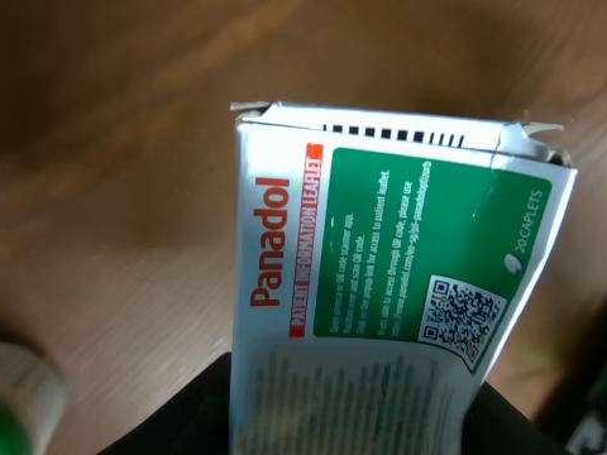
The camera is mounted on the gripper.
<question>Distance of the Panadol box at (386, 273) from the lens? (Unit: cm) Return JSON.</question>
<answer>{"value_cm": 6.5}</answer>
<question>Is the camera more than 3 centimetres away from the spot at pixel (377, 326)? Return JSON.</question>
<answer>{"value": true}</answer>
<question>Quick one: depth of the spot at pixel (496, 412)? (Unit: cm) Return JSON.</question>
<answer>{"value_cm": 6.3}</answer>
